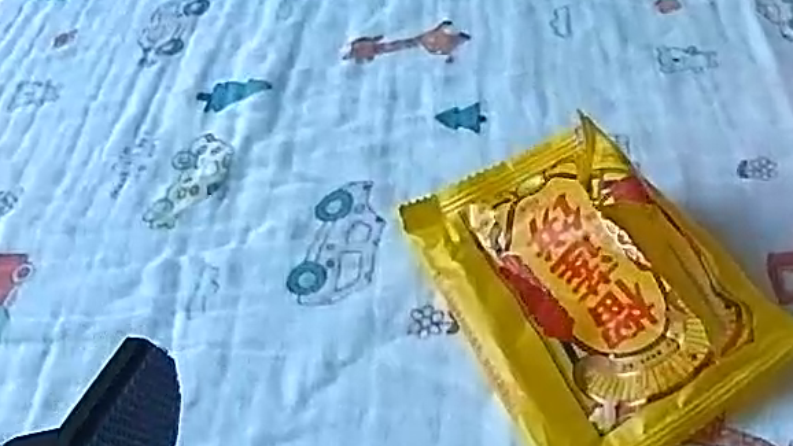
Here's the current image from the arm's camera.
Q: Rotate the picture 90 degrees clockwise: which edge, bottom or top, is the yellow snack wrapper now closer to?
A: bottom
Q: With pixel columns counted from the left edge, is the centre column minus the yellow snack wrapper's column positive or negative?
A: negative
